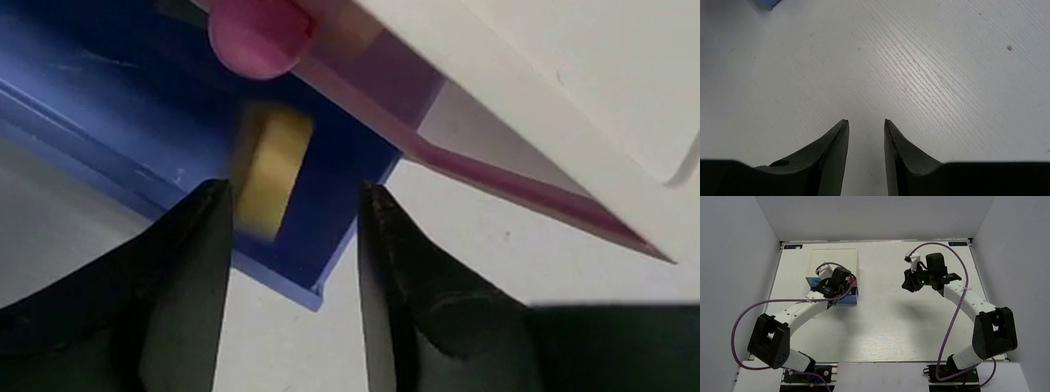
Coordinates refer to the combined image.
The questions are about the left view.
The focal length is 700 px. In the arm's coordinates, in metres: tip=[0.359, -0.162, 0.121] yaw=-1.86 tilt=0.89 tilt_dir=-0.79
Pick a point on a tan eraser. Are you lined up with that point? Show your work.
Tan eraser: pixel (274, 164)
Going straight down, the gripper lands at: (279, 192)
Offset right in the picture ≈ -0.002 m
Offset up in the picture ≈ 0.007 m
Picture right, in the arm's axes = (cos(yaw), sin(yaw)) = (cos(-1.86), sin(-1.86)) = (-0.285, -0.958)
Picture up, in the arm's axes = (-sin(yaw), cos(yaw)) = (0.958, -0.285)
Move = offset right * picture right + offset up * picture up = -0.002 * (-0.285, -0.958) + 0.007 * (0.958, -0.285) = (0.007, 0.000) m
New position = tip + move = (0.359, -0.162) + (0.007, 0.000) = (0.366, -0.162) m
Distance to move = sqrt(0.007^2 + 0.000^2) = 0.007 m
Lined up (within 0.02 m)? 0.007 < 0.02, so yes
